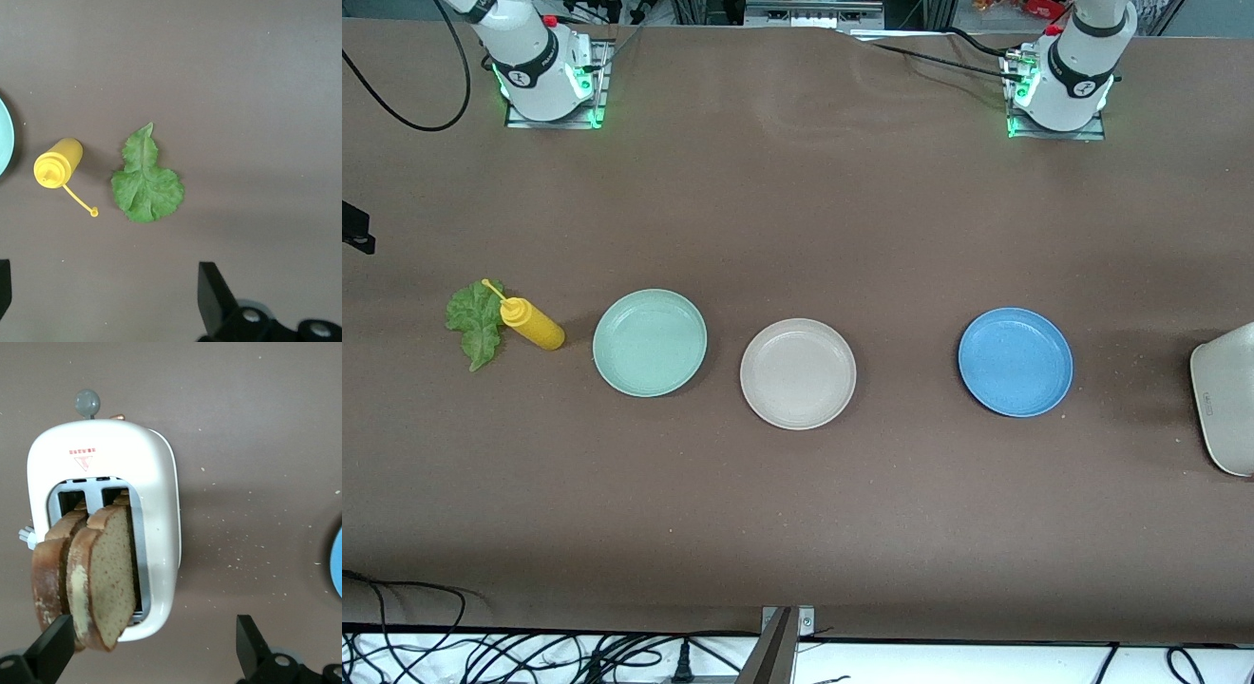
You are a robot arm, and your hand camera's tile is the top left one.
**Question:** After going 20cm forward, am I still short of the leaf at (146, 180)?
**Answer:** Yep

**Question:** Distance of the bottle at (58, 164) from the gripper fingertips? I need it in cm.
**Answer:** 24.7cm

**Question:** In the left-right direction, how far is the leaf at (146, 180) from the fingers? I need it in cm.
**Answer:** Right by 4.5cm

